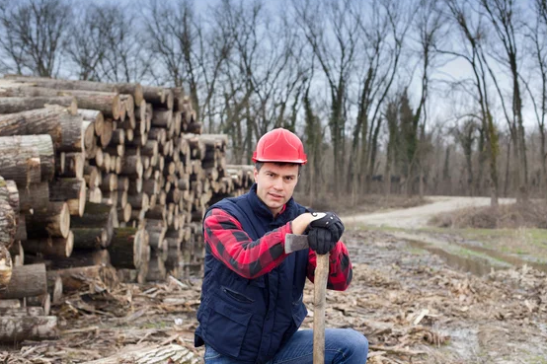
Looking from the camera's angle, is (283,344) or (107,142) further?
(107,142)

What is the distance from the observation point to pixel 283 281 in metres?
2.77

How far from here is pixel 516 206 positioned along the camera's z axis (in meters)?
21.5

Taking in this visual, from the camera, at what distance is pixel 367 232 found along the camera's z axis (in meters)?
18.3

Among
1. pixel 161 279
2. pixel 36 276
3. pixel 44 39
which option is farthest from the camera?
pixel 44 39

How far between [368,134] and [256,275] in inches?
1415

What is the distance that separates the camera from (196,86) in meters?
30.4

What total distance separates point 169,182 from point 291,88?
2332cm

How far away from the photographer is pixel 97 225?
762cm

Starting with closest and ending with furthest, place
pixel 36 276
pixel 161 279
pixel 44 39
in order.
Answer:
1. pixel 36 276
2. pixel 161 279
3. pixel 44 39

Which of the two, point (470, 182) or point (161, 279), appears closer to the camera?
point (161, 279)

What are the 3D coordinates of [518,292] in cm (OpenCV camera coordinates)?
(385, 174, 855)

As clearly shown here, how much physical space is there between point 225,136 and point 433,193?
35734 mm

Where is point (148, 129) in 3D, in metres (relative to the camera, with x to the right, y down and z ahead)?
(-2.31, -0.97, 10.06)

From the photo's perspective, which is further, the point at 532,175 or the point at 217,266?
the point at 532,175

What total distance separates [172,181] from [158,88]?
7.81 feet

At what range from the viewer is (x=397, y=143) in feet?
132

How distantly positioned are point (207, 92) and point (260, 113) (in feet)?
11.9

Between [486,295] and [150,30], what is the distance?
27826mm

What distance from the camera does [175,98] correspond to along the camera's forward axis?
10.9m

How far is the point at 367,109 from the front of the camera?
34192 millimetres

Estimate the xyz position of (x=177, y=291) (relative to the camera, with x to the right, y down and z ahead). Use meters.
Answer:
(-1.36, 1.55, 7.71)

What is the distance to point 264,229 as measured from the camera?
2.93 meters
